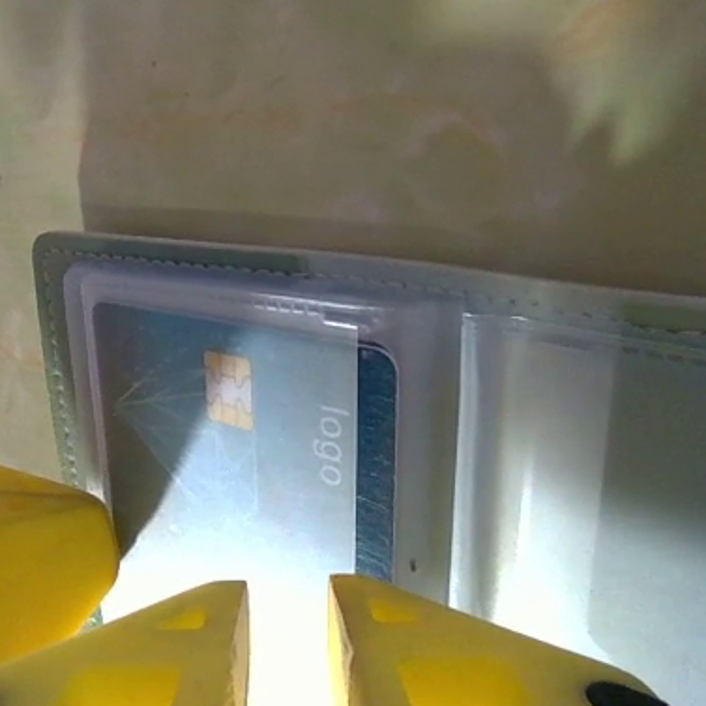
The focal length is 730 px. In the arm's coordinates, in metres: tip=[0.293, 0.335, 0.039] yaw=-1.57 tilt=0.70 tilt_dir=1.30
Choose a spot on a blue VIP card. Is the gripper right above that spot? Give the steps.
Blue VIP card: at (238, 427)
Where the gripper would land: (336, 574)
Offset right in the image ≈ -0.016 m
Offset up in the image ≈ 0.018 m
Image right, in the arm's axes = (cos(yaw), sin(yaw)) = (cos(-1.57), sin(-1.57)) = (0.001, -1.000)
Image up, in the arm's axes = (-sin(yaw), cos(yaw)) = (1.000, 0.001)
Move = offset right × image right + offset up × image up = -0.016 × (0.001, -1.000) + 0.018 × (1.000, 0.001) = (0.018, 0.016) m
Target = tip + move = (0.293, 0.335) + (0.018, 0.016) = (0.311, 0.351) m
Distance to move = √(0.018² + 0.016²) = 0.024 m
Lined up (within 0.02 m)? 0.024 ≥ 0.02, so no
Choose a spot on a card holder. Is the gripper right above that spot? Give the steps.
Card holder: at (633, 474)
Where the gripper would land: (336, 574)
Offset right in the image ≈ 0.035 m
Offset up in the image ≈ 0.023 m
Image right, in the arm's axes = (cos(yaw), sin(yaw)) = (cos(-1.57), sin(-1.57)) = (0.001, -1.000)
Image up, in the arm's axes = (-sin(yaw), cos(yaw)) = (1.000, 0.001)
Move = offset right × image right + offset up × image up = 0.035 × (0.001, -1.000) + 0.023 × (1.000, 0.001) = (0.023, -0.035) m
Target = tip + move = (0.293, 0.335) + (0.023, -0.035) = (0.316, 0.300) m
Distance to move = √(0.023² + (-0.035)²) = 0.042 m
Lined up (within 0.02 m)? 0.042 ≥ 0.02, so no
